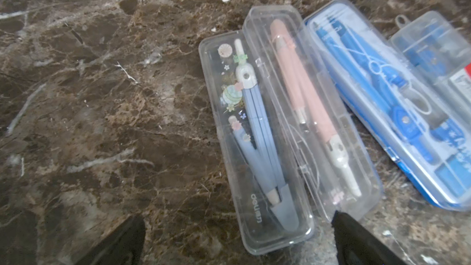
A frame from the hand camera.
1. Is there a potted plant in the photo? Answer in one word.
No
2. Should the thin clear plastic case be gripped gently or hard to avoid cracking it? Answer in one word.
Gently
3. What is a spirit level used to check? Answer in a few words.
Whether a surface is level
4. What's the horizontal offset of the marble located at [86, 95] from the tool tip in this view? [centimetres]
left 11.7 centimetres
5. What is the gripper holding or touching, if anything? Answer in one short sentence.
The gripper does not appear to be holding anything.
